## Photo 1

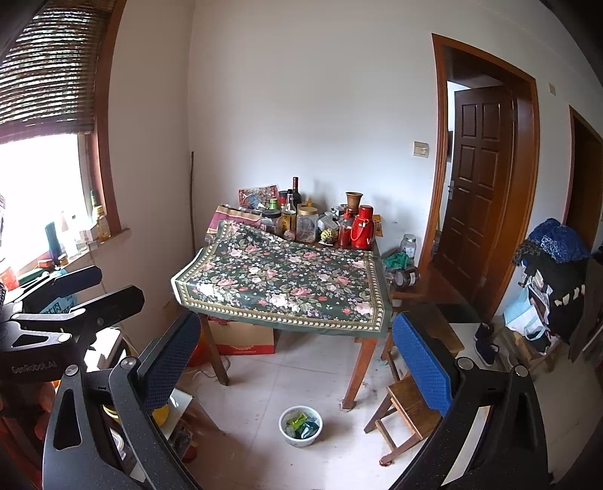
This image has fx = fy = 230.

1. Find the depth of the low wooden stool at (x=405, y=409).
Approximately 56.2 cm.
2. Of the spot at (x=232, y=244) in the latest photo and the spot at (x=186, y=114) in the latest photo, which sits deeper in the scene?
The spot at (x=186, y=114) in the latest photo.
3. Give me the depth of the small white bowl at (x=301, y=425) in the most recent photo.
Approximately 80.2 cm.
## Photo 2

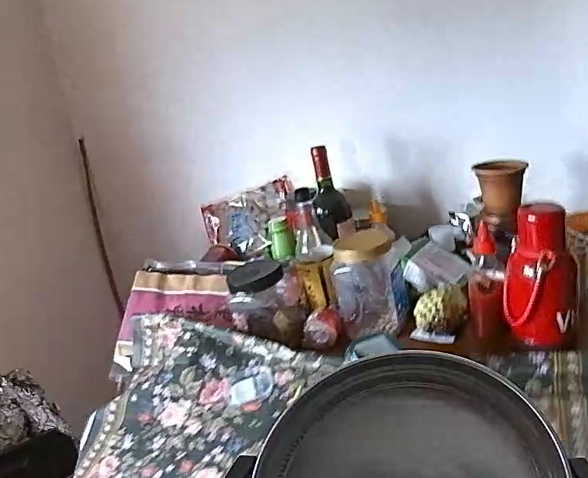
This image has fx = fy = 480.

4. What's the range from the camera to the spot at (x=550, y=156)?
Approximately 79.7 cm.
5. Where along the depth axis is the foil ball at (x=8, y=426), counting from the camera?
Approximately 15.0 cm.
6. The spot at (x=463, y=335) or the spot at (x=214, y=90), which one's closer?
The spot at (x=463, y=335).
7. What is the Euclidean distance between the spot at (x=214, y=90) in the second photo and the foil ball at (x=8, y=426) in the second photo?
Approximately 95.4 cm.
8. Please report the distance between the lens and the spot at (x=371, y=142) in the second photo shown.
Approximately 93.1 cm.
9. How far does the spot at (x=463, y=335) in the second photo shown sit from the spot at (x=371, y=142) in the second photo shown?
Approximately 43.5 cm.
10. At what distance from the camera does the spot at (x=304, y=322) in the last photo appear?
Approximately 77.5 cm.
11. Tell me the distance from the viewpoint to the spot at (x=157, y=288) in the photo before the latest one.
Approximately 119.9 cm.
